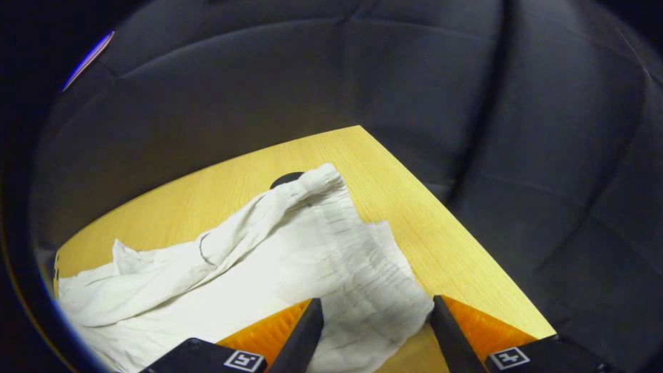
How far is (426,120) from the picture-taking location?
35.3cm

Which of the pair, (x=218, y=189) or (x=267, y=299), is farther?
(x=218, y=189)

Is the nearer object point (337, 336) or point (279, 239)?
point (337, 336)

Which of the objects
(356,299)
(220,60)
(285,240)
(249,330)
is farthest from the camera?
(220,60)

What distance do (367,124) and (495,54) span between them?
0.259m

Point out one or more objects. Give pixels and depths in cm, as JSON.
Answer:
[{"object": "trousers", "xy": [228, 280], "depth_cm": 15.7}]

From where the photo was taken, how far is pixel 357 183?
0.252m

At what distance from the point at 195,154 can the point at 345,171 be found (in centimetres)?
27.2

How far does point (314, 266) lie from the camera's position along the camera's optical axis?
0.502 ft

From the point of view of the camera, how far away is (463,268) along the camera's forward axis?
0.136 metres

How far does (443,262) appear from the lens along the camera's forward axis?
145mm

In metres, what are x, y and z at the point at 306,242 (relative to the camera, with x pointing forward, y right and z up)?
(0.170, -0.020, -0.048)

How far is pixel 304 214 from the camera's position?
190 millimetres

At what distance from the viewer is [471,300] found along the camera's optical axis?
11.3 centimetres

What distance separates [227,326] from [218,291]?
0.036 metres

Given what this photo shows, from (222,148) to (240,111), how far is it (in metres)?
0.081

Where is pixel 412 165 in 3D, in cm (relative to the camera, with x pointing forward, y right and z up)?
(41.9, 15.3, 4.8)

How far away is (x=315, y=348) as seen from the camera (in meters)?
0.100
